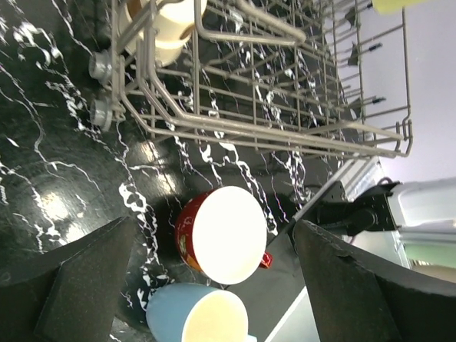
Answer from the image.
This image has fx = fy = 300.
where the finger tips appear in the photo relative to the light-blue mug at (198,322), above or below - Above
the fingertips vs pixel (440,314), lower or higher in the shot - Higher
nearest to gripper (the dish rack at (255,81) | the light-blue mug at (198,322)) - The light-blue mug
